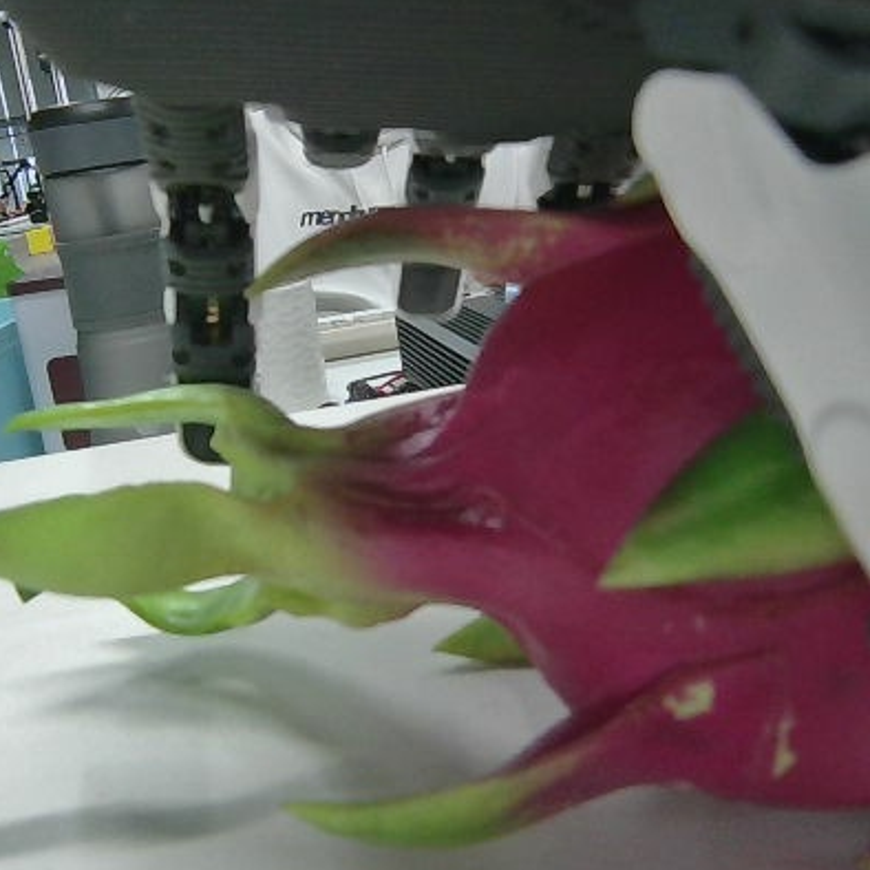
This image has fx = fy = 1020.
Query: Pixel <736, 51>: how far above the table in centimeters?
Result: 11.1 centimetres
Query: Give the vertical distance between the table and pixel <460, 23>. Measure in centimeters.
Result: 11.7 centimetres
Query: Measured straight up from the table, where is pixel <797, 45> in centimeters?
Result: 11.1 centimetres
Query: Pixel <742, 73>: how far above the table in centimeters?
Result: 11.0 centimetres
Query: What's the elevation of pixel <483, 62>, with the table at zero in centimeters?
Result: 11.4 centimetres
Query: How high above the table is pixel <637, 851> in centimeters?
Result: 0.0 centimetres
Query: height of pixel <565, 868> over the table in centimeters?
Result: 0.0 centimetres
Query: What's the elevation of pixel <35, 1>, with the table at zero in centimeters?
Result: 12.5 centimetres
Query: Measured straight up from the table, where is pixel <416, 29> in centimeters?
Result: 11.8 centimetres
